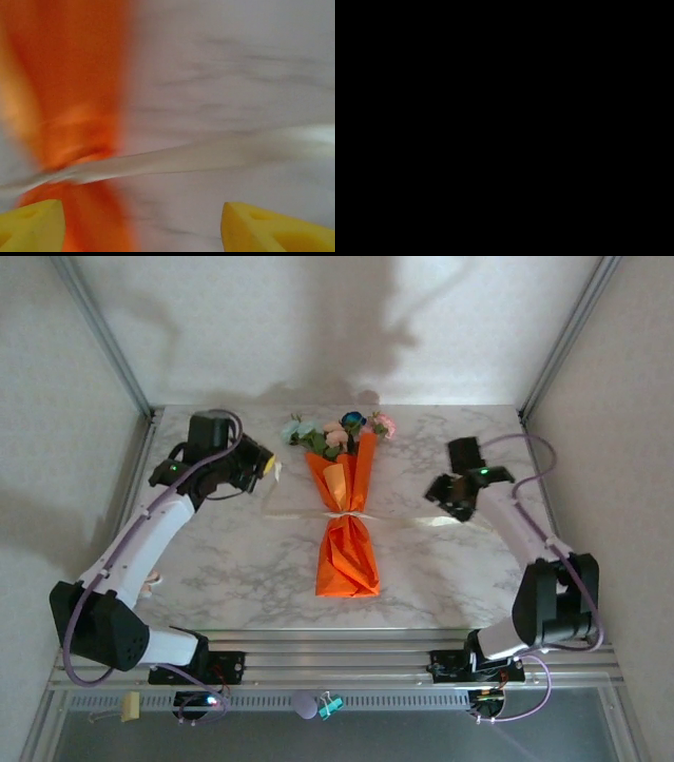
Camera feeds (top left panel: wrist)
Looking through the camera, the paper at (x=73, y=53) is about 24.9 cm away.
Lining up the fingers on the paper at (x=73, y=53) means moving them 6.2 cm to the left and 1.0 cm up.
